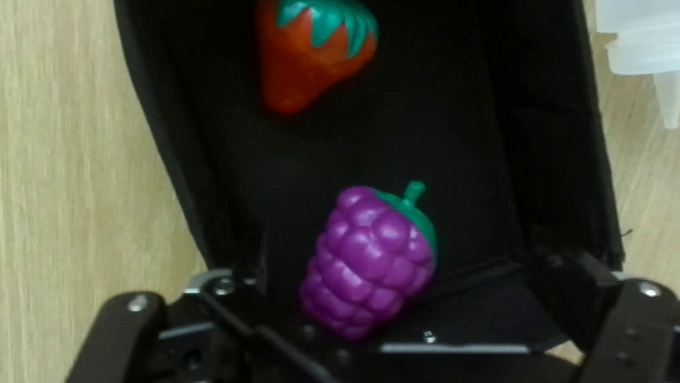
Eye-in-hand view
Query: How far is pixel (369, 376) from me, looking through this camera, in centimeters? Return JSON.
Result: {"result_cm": 8.0}
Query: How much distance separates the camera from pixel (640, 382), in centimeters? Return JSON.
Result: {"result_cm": 8.2}
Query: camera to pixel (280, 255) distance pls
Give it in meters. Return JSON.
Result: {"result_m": 0.217}
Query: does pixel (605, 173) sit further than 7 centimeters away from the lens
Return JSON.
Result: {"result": true}
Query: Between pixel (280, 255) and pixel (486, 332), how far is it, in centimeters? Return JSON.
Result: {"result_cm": 9.1}
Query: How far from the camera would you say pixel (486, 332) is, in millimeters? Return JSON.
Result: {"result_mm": 197}
